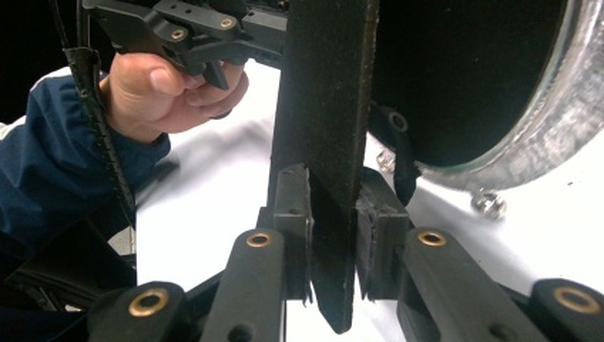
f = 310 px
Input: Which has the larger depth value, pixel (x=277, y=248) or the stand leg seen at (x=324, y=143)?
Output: stand leg seen at (x=324, y=143)
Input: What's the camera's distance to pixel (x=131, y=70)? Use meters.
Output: 0.183
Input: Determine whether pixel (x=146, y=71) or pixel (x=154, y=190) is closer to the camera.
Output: pixel (x=146, y=71)
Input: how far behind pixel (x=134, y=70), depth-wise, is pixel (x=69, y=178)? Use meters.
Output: 0.088
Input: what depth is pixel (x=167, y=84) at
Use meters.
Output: 0.177
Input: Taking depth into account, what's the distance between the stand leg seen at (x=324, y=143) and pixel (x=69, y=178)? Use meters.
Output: 0.277
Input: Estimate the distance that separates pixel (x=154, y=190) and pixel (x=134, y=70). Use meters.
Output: 0.138
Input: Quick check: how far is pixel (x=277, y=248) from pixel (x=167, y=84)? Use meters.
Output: 0.149
